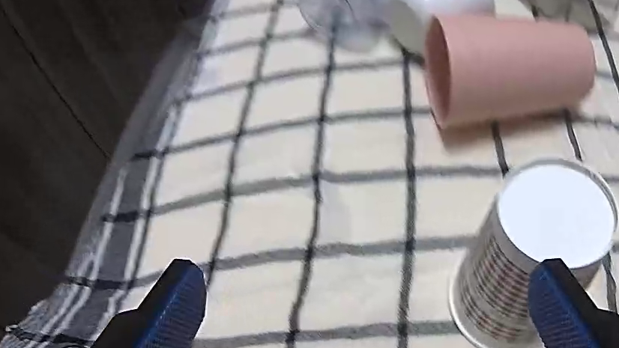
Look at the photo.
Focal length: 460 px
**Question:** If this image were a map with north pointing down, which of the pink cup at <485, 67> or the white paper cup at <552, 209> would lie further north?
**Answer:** the white paper cup

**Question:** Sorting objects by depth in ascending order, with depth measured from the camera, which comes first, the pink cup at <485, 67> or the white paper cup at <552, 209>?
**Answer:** the white paper cup

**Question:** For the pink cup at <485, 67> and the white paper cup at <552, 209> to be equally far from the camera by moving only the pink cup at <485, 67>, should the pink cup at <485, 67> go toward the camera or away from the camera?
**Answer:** toward the camera

